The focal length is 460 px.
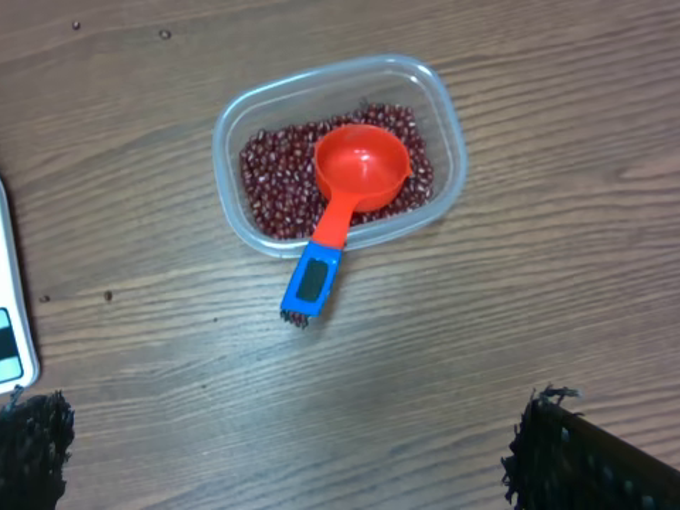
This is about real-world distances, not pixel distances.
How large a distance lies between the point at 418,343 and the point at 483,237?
9.7 cm

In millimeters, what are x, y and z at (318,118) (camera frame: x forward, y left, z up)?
(347, 17, 103)

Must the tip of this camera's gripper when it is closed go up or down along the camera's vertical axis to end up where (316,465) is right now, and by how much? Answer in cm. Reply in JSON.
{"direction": "down", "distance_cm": 12.2}

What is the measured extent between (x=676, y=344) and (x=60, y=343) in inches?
18.51

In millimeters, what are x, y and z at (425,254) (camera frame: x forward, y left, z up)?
(366, -66, 1)

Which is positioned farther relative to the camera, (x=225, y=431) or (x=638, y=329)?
(x=638, y=329)

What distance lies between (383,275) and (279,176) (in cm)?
11.0

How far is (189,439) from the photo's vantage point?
1.110 ft

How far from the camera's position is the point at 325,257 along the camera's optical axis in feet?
0.905

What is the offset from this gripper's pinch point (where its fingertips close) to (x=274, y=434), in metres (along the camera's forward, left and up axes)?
(0.247, 0.041, -0.100)

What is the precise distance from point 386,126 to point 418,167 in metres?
0.040

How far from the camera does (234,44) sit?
15.09 inches

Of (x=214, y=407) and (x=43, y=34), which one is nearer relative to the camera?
(x=214, y=407)

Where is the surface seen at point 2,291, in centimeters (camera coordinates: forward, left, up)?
(32.5, 25.6, -2.7)

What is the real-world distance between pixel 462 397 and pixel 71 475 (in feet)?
0.988

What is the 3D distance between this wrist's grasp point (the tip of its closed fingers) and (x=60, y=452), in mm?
48

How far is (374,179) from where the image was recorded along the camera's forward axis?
0.332m

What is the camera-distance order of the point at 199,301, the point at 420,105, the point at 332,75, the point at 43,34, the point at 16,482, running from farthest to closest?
1. the point at 43,34
2. the point at 199,301
3. the point at 420,105
4. the point at 332,75
5. the point at 16,482

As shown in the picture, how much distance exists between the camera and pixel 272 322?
353mm

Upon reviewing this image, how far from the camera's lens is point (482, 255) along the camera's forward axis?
367mm

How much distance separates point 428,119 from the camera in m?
0.325

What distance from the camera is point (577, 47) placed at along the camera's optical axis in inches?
15.56

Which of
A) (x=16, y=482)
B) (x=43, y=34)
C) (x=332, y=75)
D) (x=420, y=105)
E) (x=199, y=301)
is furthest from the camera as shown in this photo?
(x=43, y=34)

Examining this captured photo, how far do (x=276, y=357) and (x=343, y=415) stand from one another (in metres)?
0.066

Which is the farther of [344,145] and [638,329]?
[638,329]

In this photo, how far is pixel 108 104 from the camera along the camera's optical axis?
0.371 m

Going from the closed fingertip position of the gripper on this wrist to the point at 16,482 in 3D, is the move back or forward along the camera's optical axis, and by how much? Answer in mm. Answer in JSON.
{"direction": "back", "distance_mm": 21}
